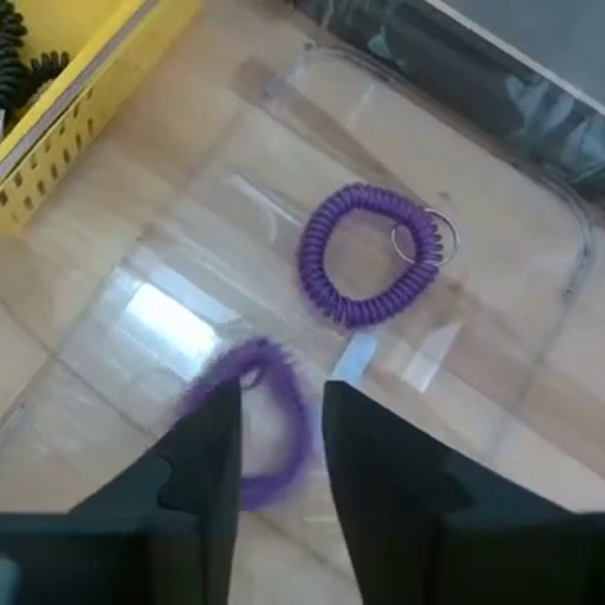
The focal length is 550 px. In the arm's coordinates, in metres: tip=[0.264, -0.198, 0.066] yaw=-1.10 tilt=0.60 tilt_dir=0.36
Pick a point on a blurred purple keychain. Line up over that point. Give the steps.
Blurred purple keychain: at (271, 378)
Where the gripper would land: (244, 414)
Gap right in the picture ≈ 0.009 m
Gap up in the picture ≈ 0.011 m
Picture right, in the arm's axes = (cos(yaw), sin(yaw)) = (cos(-1.10), sin(-1.10)) = (0.454, -0.891)
Picture up, in the arm's axes = (-sin(yaw), cos(yaw)) = (0.891, 0.454)
Move = gap right × picture right + gap up × picture up = 0.009 × (0.454, -0.891) + 0.011 × (0.891, 0.454) = (0.014, -0.003) m
Target = tip + move = (0.264, -0.198) + (0.014, -0.003) = (0.278, -0.201) m
Length of the move = √(0.014² + (-0.003)²) = 0.014 m
Lined up to begin with (within 0.02 m)? 0.014 < 0.02, so yes
